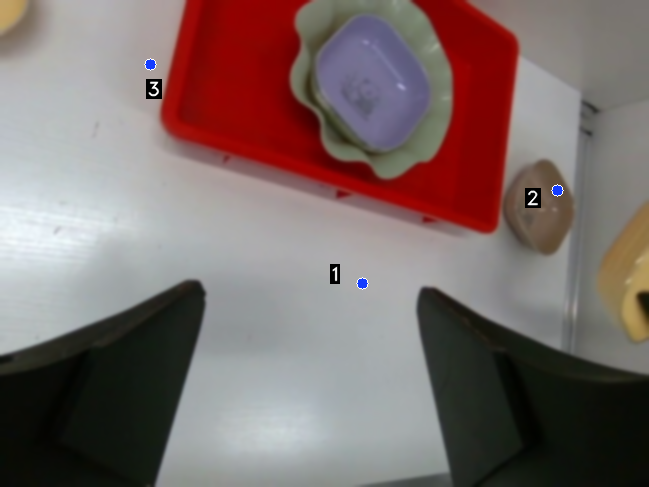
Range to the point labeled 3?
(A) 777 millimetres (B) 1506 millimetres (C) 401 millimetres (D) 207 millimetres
C
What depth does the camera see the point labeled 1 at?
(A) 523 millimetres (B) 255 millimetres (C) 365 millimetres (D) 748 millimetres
A
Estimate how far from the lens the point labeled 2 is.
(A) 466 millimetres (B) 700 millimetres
B
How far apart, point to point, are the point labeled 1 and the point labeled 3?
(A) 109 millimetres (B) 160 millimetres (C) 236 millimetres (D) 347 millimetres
D
